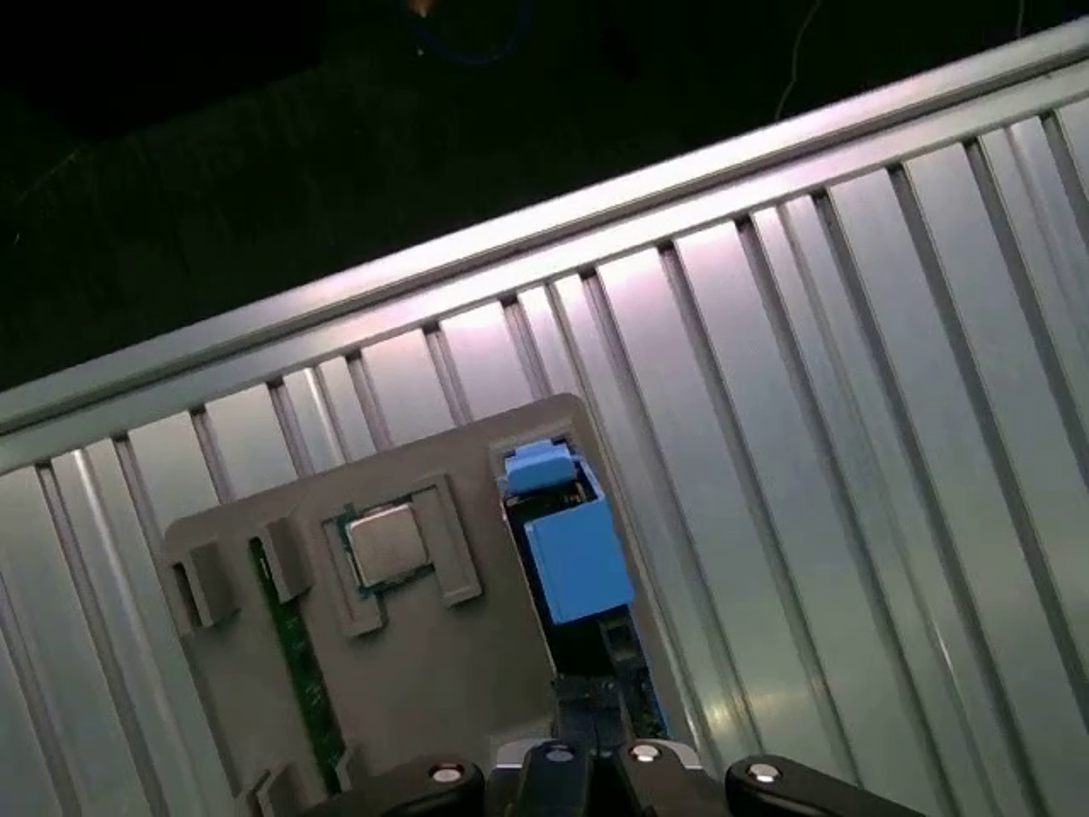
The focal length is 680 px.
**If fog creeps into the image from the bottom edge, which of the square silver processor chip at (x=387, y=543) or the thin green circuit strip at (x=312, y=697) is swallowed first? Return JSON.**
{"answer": "the thin green circuit strip"}

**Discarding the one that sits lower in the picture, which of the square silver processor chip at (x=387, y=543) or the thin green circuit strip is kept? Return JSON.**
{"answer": "the square silver processor chip"}

